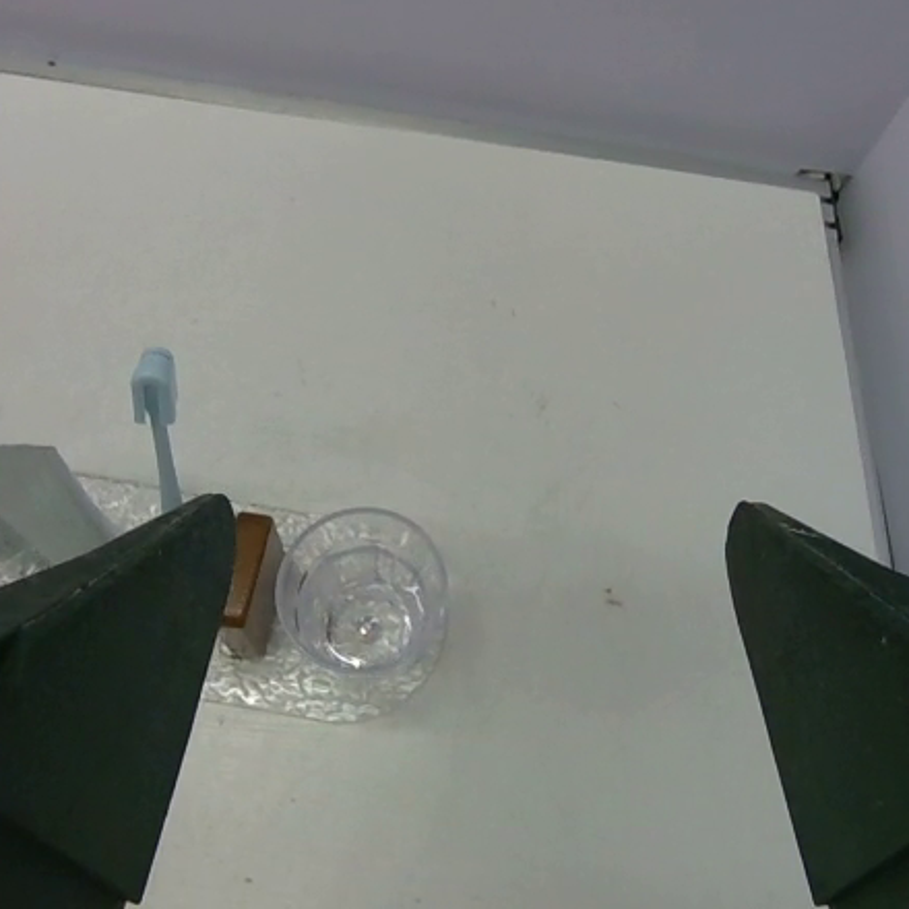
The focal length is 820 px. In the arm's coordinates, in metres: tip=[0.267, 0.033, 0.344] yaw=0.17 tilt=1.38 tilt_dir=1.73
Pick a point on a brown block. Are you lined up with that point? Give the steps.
Brown block: pixel (246, 618)
Spot straight below the gripper: (421, 749)
Error right in the picture ≈ -0.090 m
Error up in the picture ≈ 0.049 m
Picture right, in the arm's axes = (cos(yaw), sin(yaw)) = (cos(0.17), sin(0.17)) = (0.986, 0.169)
Picture up, in the arm's axes = (-sin(yaw), cos(yaw)) = (-0.169, 0.986)
Move = error right × picture right + error up × picture up = -0.090 × (0.986, 0.169) + 0.049 × (-0.169, 0.986) = (-0.097, 0.033) m
Target = tip + move = (0.267, 0.033) + (-0.097, 0.033) = (0.170, 0.066) m
Distance to move = √((-0.097)² + 0.033²) = 0.102 m
Lined up (within 0.02 m)? 0.102 ≥ 0.02, so no
